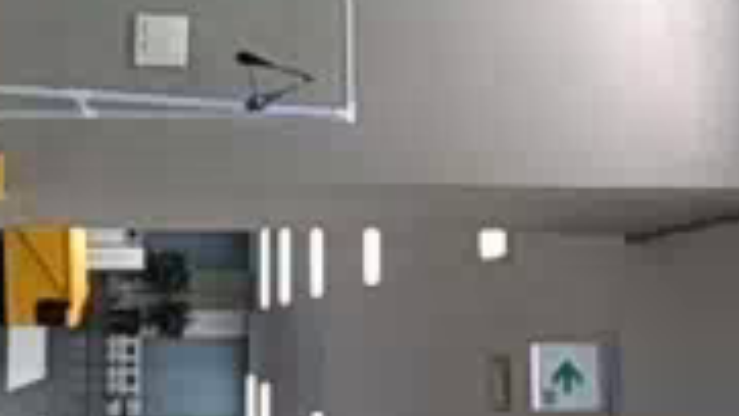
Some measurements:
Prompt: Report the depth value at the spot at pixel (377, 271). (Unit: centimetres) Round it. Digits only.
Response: 658

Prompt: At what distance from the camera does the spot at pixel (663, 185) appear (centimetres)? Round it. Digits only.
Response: 226

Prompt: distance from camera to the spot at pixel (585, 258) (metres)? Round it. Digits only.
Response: 3.44

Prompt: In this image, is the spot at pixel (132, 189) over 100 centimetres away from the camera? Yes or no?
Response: yes

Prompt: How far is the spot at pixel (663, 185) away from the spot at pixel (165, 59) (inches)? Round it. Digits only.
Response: 48

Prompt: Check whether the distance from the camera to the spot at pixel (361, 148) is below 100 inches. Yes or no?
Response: yes

